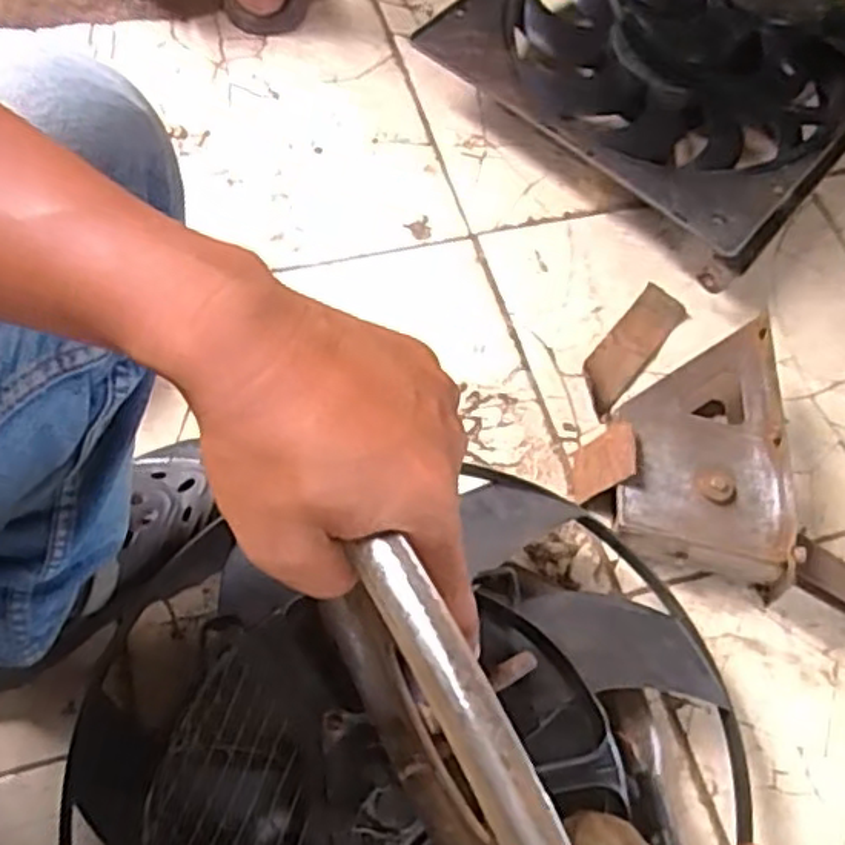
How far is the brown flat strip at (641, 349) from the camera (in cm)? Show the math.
Endpoints: (679, 301), (593, 407)
Physical size: about 13.7 cm
Size in the image = sqrt((679 - 593)^2 + (407 - 301)^2) = 136 px
Focal length: about 850 px
Distance = focal length * physical size / size in the image = 850 * 13.7 / 136 = 85.6 cm
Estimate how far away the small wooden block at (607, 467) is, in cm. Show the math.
Endpoints: (568, 480), (636, 440)
Physical size: about 7.0 cm
Size in the image = sqrt((636 - 568)^2 + (480 - 440)^2) = 79 px
Distance = focal length * physical size / size in the image = 850 * 7.0 / 79 = 75.3 cm
